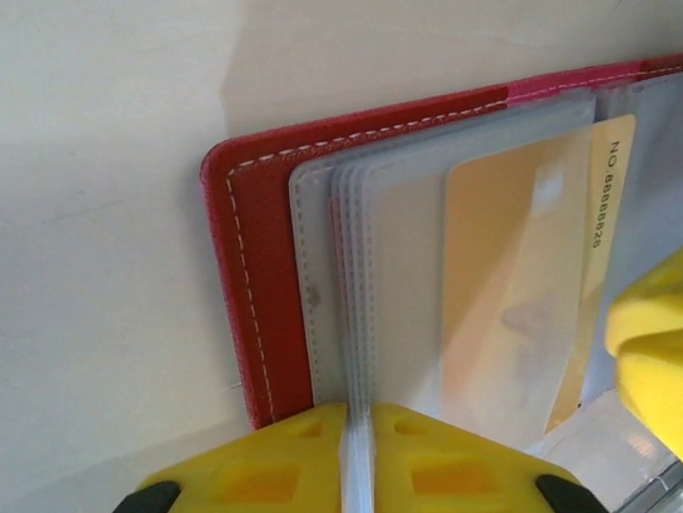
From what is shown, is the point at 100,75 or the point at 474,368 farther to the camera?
the point at 474,368

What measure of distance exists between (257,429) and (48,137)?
5.6 centimetres

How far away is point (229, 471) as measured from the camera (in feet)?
0.231

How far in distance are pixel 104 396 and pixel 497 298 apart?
0.241 feet

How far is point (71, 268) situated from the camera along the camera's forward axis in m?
0.064

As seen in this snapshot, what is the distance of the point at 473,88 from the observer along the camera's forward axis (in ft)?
0.289

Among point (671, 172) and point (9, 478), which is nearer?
point (9, 478)

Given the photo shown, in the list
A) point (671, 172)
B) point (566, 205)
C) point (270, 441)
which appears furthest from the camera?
point (671, 172)

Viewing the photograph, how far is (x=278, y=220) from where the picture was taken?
7.1cm

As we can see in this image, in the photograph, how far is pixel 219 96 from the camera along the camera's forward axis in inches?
2.58

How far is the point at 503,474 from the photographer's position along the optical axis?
0.066 metres

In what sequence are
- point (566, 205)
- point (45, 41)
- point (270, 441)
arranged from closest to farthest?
point (45, 41)
point (270, 441)
point (566, 205)

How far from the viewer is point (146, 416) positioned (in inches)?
3.10

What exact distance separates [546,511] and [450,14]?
7.3 cm

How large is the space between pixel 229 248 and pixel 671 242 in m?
0.135

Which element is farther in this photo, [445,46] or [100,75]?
[445,46]

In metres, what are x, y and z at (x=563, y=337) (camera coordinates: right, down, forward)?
(0.056, 0.020, 0.123)

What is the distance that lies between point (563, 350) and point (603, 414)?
7.8 cm

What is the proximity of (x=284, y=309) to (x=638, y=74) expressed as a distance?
0.095 metres

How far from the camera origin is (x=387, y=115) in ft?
0.251

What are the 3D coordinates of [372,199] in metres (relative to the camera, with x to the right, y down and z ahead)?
(0.005, -0.008, 0.072)

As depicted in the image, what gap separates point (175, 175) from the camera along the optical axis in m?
0.067

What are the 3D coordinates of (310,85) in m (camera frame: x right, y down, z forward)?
(-0.005, -0.025, 0.072)
